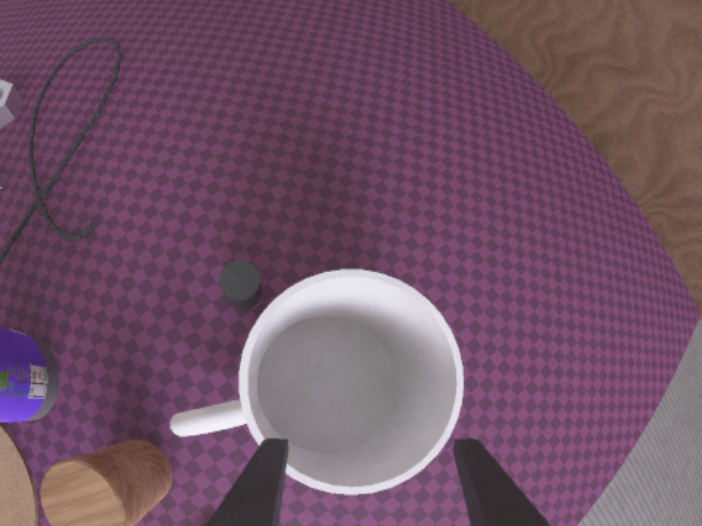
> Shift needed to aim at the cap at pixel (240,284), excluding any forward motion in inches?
2.4 inches left, 0.1 inches up.
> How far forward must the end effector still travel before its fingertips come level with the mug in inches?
4.2 inches.
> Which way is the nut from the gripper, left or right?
Left.
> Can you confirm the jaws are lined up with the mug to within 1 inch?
No.
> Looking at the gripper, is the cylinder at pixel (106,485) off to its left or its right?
Left.
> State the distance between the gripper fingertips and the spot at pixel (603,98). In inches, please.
14.8 inches.
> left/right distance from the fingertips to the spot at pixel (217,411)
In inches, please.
2.2 inches left.
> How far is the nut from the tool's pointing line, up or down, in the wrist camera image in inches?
4.9 inches up.
